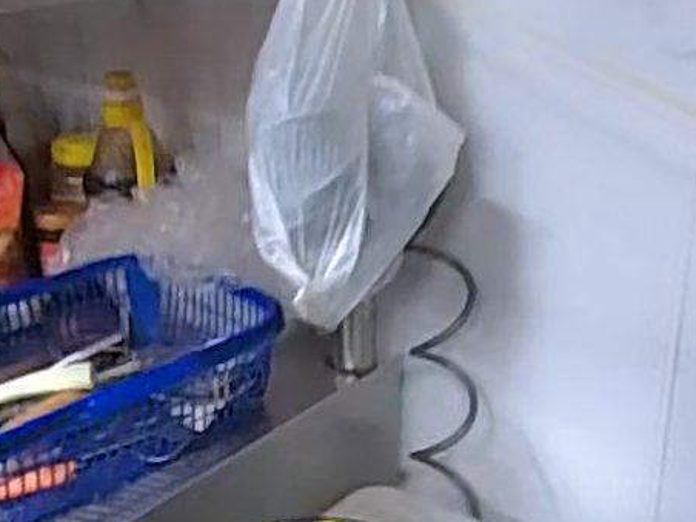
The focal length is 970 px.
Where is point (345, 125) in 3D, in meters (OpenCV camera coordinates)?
(-0.002, -0.104, 0.740)

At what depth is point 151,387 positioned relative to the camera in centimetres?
81.2

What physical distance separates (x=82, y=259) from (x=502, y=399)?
453 mm

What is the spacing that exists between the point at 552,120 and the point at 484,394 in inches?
11.89

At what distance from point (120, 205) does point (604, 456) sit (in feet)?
1.785

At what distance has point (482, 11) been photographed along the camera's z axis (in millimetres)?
856

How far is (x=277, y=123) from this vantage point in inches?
27.95

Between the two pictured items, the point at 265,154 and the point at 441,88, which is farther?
the point at 441,88

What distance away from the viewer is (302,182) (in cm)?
71.9

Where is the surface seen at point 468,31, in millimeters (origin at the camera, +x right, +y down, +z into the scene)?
(110, -208, 871)

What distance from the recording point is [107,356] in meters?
0.964

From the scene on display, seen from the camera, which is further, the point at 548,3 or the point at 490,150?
the point at 490,150

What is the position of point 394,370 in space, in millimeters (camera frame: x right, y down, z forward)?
(50, 116, 1044)

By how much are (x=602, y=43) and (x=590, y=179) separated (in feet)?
0.398

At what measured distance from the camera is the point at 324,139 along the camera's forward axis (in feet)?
2.377

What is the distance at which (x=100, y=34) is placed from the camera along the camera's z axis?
3.929ft

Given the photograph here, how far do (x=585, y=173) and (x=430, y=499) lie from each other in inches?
15.13

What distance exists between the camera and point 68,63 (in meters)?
1.236

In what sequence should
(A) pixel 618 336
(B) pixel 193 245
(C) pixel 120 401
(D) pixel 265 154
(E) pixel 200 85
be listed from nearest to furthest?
(D) pixel 265 154
(C) pixel 120 401
(A) pixel 618 336
(B) pixel 193 245
(E) pixel 200 85

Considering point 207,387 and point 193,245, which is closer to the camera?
point 207,387

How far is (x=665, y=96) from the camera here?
0.771 metres

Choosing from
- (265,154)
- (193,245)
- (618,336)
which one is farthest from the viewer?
(193,245)

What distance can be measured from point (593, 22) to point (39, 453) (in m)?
0.557
